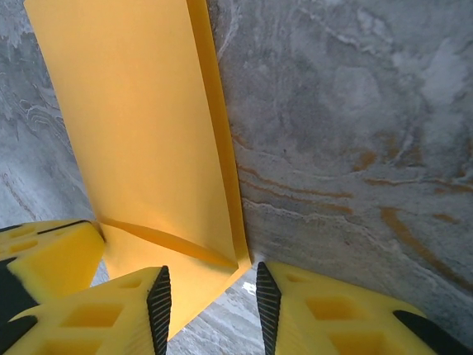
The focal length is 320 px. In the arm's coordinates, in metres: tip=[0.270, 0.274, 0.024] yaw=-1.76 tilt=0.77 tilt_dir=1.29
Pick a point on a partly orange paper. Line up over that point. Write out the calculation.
Partly orange paper: pixel (121, 25)
Spot straight below the gripper: (228, 268)
Error right in the image ≈ -0.041 m
Error up in the image ≈ 0.069 m
Image right, in the arm's axes = (cos(yaw), sin(yaw)) = (cos(-1.76), sin(-1.76)) = (-0.188, -0.982)
Image up, in the arm's axes = (-sin(yaw), cos(yaw)) = (0.982, -0.188)
Move = error right × image right + error up × image up = -0.041 × (-0.188, -0.982) + 0.069 × (0.982, -0.188) = (0.075, 0.027) m
Goal = tip + move = (0.270, 0.274) + (0.075, 0.027) = (0.345, 0.301) m
Distance to move = √(0.075² + 0.027²) = 0.080 m
Lined up before the move (within 0.02 m)? 0.080 ≥ 0.02, so no
